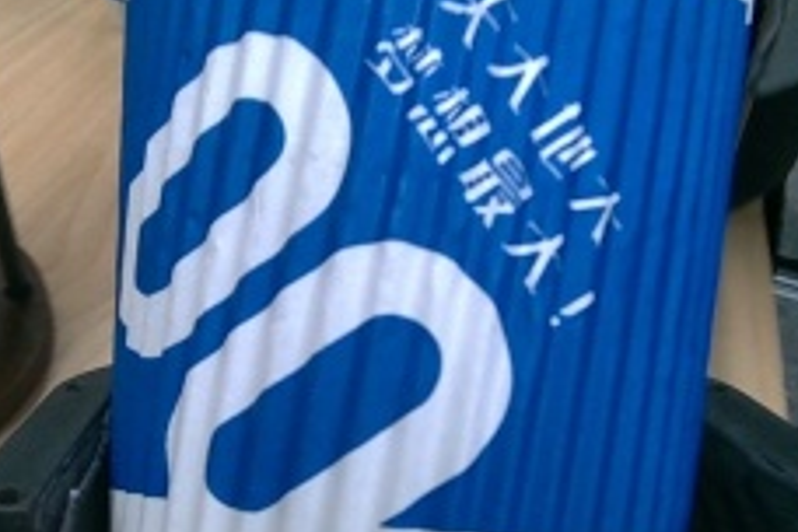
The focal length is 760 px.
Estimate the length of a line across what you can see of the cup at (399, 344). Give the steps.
Real size ~ 5.2 cm
Edges: (115, 335), (703, 355)
Size in pixels = sqrt((703 - 115)**2 + (355 - 335)**2) = 588 px
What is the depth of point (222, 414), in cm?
6.3
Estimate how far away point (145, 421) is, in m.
0.07
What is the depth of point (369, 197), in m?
0.06
